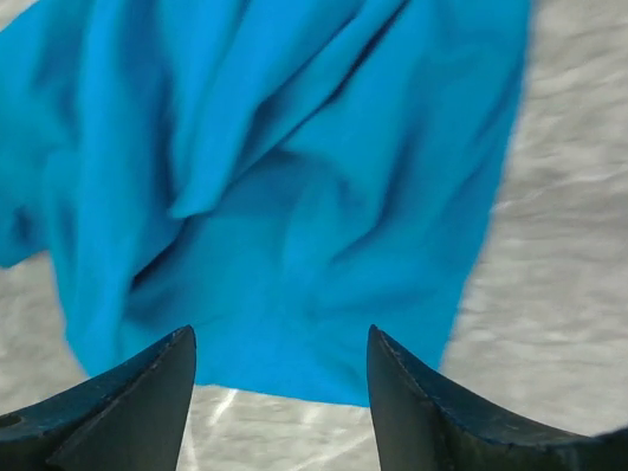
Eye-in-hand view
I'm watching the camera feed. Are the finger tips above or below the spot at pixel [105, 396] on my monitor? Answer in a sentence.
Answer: In the photo, the finger tips are above the spot at pixel [105, 396].
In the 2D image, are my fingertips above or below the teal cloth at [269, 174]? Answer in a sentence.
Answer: In the 2D image, the fingertips are below the teal cloth at [269, 174].
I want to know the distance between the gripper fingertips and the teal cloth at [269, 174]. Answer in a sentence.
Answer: The gap is 11.6 cm.
